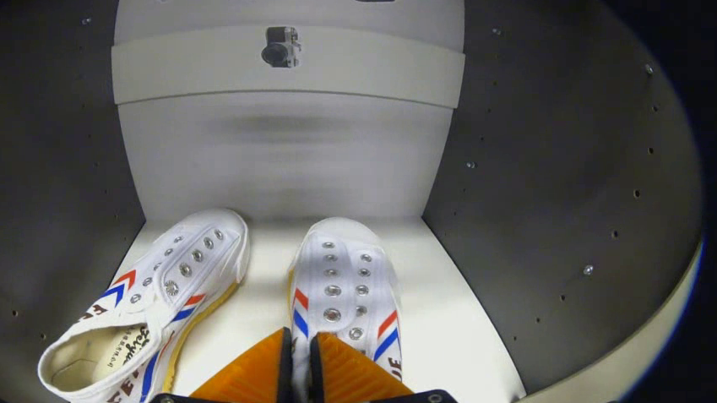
The estimated depth of the surface at (149, 326) from the camera is 0.105 metres.
The photo places the surface at (374, 111) at a depth of 0.249 metres.
Looking at the surface at (263, 72) and the surface at (143, 318), what sits nearer the lens is the surface at (143, 318).
Looking through the camera, the surface at (301, 89) is about 0.221 metres away.
The surface at (269, 175) is at a depth of 0.261 metres.
The distance between the lens and the surface at (475, 336) is 0.195 metres.
